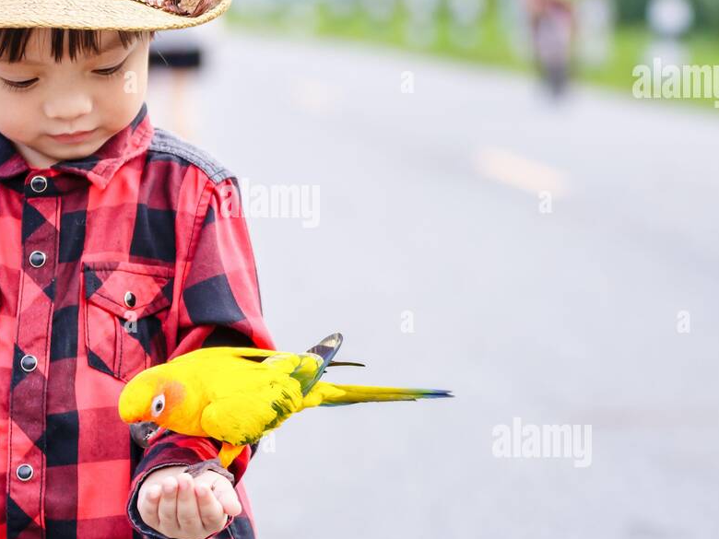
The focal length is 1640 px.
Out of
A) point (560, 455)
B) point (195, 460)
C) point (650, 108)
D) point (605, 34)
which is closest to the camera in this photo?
point (195, 460)

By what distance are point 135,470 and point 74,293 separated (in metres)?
0.25

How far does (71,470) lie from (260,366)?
32 centimetres

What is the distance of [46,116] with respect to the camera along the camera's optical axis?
82.4 inches

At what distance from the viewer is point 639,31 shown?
33324 mm

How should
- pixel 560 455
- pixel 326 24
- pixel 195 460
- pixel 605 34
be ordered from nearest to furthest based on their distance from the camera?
pixel 195 460, pixel 560 455, pixel 605 34, pixel 326 24

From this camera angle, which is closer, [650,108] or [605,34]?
[650,108]

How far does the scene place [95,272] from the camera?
2150mm

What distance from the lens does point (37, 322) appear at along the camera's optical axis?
215cm

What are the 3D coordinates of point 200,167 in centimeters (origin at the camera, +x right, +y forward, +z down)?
(-22, 223, -14)

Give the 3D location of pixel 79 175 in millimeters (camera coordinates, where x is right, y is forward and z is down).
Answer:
(-374, 2169, -126)

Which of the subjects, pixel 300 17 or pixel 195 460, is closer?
pixel 195 460

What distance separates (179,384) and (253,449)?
0.24 metres

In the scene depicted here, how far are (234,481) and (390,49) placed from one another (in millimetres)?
31515

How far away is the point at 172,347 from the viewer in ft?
7.19

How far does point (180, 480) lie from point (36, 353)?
1.00ft

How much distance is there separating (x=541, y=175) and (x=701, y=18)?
19.9 meters

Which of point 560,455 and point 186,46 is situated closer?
point 560,455

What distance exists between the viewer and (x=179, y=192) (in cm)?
219

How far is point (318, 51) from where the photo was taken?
109 ft

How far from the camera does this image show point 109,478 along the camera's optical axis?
2.15m

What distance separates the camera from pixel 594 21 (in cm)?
2468

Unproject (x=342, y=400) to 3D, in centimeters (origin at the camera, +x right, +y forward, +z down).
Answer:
(-2, 206, 16)
